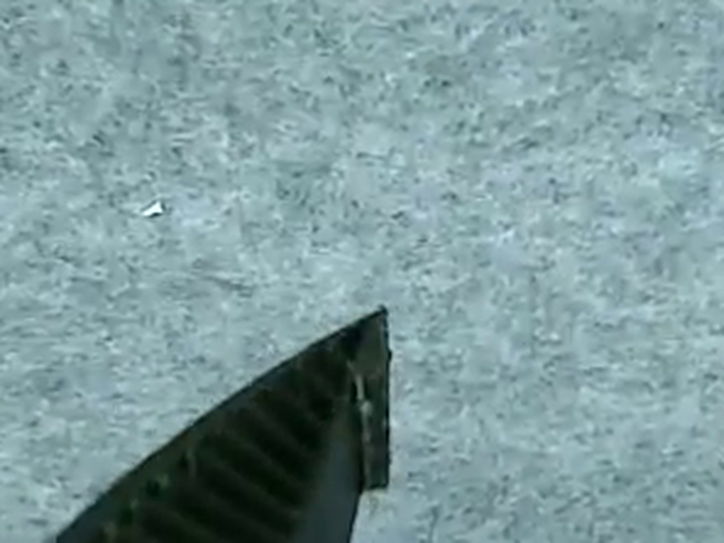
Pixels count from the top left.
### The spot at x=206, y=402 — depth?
19.1 cm

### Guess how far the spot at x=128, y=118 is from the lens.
16.7 cm

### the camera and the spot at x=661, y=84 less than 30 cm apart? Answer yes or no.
yes

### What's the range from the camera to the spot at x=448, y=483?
19.4 cm

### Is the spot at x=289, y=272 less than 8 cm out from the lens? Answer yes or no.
no

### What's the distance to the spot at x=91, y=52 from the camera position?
16.2 cm

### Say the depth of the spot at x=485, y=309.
17.7 cm

